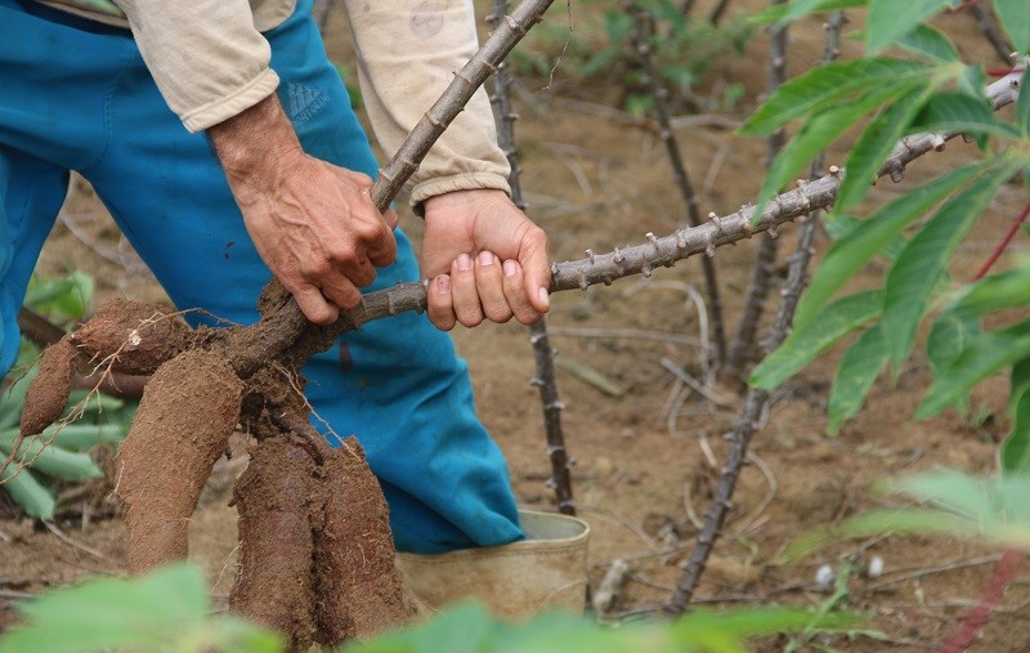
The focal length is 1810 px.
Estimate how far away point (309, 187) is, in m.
1.32
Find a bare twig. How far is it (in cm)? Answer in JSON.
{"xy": [600, 267], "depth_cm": 134.7}
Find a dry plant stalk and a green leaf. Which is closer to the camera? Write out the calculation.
Dry plant stalk: at (756, 398), depth: about 161.1 cm
Green leaf: at (930, 262), depth: about 96.4 cm
Comparison: 96.4 < 161.1
Answer: green leaf
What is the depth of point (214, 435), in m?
1.31
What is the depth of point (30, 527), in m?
1.76
